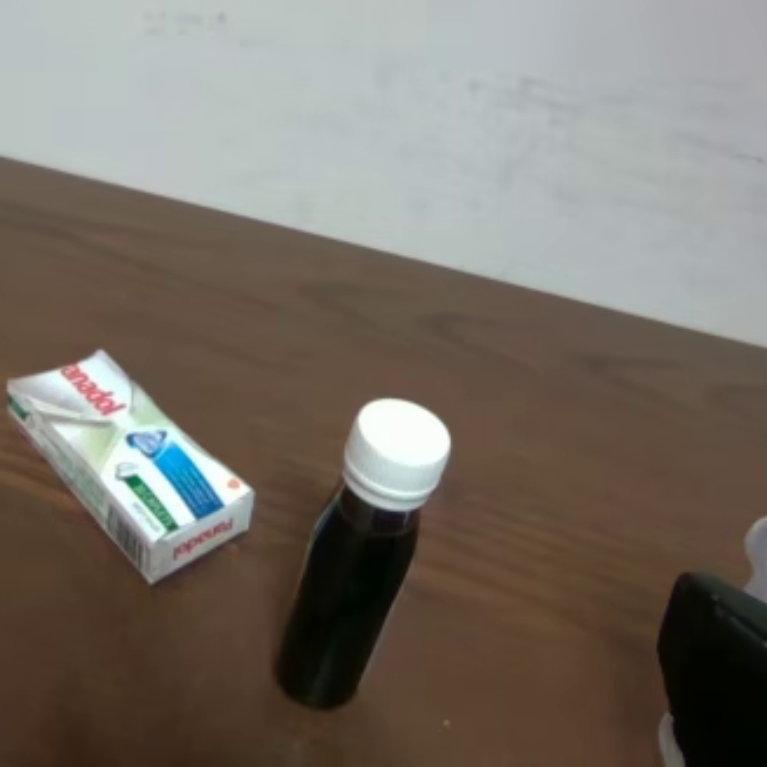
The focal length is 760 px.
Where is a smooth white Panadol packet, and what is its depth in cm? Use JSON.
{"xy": [160, 493], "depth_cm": 29.6}
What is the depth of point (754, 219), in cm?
55.2
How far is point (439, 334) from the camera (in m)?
0.52
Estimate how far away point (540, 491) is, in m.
0.40
